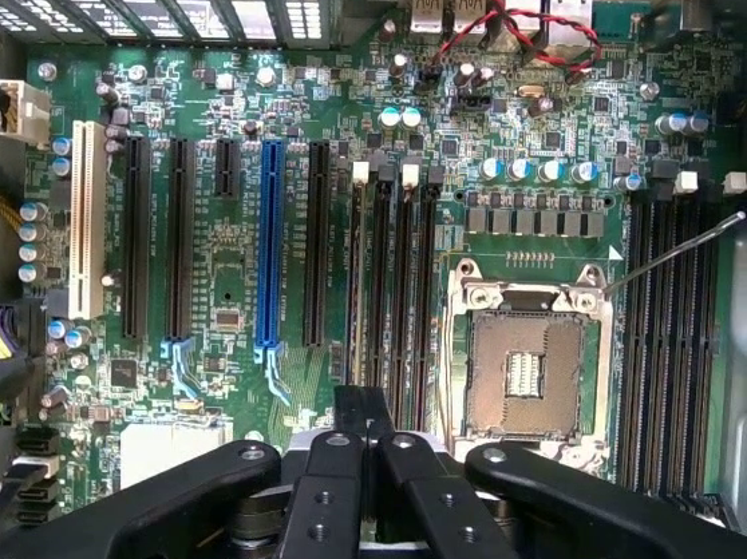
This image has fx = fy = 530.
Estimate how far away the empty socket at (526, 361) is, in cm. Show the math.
True size ≈ 5.5 cm
Edges: (520, 434), (530, 314)
Apparent size = √((530 - 520)² + (434 - 314)²) = 120 px
Depth = focal length × true size / apparent size = 530 × 5.5 / 120 = 24.3 cm
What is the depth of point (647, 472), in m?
0.235
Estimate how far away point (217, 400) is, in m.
0.243
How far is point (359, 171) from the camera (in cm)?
22.0
